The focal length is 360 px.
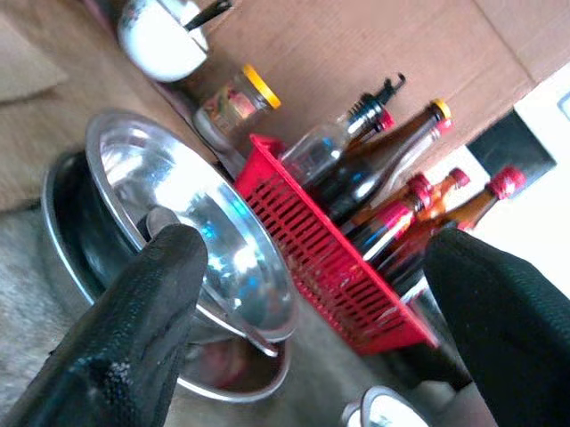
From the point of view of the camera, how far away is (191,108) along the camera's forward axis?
538 millimetres

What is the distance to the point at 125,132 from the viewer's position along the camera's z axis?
0.187 metres

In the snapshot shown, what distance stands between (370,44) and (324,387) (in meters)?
0.472

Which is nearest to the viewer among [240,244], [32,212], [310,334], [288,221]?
[32,212]

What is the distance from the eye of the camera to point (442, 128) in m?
0.436

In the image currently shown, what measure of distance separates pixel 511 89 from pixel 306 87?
0.305m

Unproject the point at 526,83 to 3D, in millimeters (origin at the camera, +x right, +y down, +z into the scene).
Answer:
(359, -187, 536)

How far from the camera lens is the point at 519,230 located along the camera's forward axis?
592mm

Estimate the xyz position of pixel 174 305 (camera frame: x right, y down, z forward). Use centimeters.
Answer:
(-2.2, 1.9, 7.1)

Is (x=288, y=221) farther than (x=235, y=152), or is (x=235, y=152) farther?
(x=235, y=152)

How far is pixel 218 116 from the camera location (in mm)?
490

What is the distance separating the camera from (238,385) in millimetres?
165

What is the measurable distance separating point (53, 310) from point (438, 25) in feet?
1.920

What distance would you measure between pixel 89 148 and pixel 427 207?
355mm

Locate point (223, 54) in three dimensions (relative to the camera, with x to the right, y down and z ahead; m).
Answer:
(-0.096, -0.240, 0.561)

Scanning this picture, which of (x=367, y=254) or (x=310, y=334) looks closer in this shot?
(x=310, y=334)

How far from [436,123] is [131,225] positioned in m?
0.375

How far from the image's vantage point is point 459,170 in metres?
0.488

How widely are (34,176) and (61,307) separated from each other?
6.9cm

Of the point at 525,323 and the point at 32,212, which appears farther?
the point at 32,212

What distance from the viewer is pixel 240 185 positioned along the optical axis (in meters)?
0.379

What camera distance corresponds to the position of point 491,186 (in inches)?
16.38

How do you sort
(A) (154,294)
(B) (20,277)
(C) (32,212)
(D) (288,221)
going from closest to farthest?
(A) (154,294), (B) (20,277), (C) (32,212), (D) (288,221)
